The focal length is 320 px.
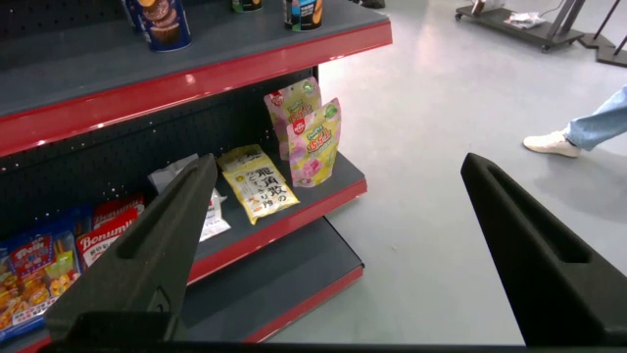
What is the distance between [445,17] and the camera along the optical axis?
3.02 metres

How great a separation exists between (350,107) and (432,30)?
4.616 ft

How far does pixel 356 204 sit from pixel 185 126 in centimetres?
84.6

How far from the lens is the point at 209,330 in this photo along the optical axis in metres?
1.01

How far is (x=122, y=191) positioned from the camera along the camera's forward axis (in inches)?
32.97

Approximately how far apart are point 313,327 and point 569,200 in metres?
1.25

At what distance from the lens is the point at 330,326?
1096 millimetres

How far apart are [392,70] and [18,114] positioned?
2270 mm

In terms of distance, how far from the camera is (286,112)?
0.82 m

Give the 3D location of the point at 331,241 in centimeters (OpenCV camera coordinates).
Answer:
(7.2, 23.9, 119.9)

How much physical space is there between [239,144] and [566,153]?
1579mm

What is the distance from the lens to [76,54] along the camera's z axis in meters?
0.49

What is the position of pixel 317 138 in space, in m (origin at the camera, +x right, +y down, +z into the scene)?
(0.013, -0.090, 0.763)

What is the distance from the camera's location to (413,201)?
4.794 ft

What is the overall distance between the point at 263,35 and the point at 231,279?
0.86 metres

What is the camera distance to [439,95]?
207.8cm

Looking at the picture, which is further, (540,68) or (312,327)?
(540,68)

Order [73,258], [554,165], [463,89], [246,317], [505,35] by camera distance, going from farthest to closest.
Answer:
[505,35]
[463,89]
[554,165]
[246,317]
[73,258]

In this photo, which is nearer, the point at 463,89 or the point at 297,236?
the point at 297,236

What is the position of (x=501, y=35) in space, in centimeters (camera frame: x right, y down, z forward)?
(157.3, -117.8, 268.8)

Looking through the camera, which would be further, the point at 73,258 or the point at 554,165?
the point at 554,165

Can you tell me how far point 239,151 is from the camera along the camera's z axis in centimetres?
91.8

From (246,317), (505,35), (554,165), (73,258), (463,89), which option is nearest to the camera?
(73,258)
